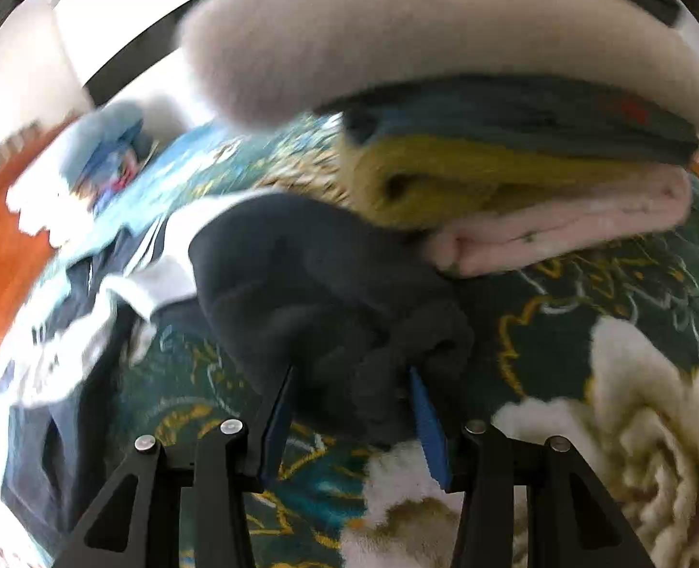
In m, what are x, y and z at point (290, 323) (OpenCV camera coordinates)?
(-0.025, 0.016, 0.122)

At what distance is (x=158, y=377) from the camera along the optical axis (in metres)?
0.20

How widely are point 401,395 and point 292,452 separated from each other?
6.9 cm

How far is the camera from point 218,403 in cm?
16.9

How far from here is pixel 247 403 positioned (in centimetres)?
16.3

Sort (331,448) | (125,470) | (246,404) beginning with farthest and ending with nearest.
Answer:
(246,404) → (331,448) → (125,470)

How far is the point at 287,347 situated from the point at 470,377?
0.09 metres

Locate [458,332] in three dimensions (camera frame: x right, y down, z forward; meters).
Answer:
(0.048, 0.021, 0.123)

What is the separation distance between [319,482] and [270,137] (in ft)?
2.11

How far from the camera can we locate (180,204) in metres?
0.49

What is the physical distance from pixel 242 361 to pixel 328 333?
0.04 metres

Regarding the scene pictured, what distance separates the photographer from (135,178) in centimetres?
106.9

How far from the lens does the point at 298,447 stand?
136 millimetres

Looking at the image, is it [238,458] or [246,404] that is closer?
[238,458]

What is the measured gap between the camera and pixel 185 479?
0.06 metres

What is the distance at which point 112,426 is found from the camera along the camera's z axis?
0.569ft

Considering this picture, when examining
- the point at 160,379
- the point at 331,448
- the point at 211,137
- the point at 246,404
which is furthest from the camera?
the point at 211,137

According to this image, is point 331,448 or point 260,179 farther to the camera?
point 260,179

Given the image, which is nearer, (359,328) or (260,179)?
(359,328)

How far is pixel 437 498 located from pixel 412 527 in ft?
0.06

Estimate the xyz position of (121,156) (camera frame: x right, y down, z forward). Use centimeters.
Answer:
(-105.0, -60.4, 96.9)

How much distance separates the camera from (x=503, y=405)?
121 mm

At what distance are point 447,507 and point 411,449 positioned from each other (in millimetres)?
34
